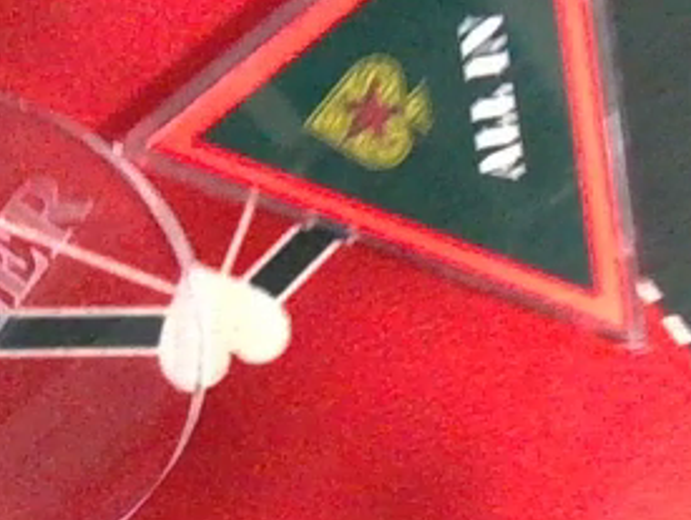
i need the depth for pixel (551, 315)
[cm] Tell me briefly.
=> From the lens, pixel (551, 315) is about 12.4 centimetres away.
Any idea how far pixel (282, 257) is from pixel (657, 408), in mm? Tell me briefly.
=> From pixel (282, 257) to pixel (657, 408) it is 54 millimetres.
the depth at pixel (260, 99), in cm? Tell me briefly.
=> The distance from the camera to pixel (260, 99) is 12.0 centimetres.
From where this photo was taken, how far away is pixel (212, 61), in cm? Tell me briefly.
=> The estimated depth of pixel (212, 61) from the camera is 12.9 centimetres.
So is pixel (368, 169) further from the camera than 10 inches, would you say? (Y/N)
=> N
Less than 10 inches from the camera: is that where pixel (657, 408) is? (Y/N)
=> Y
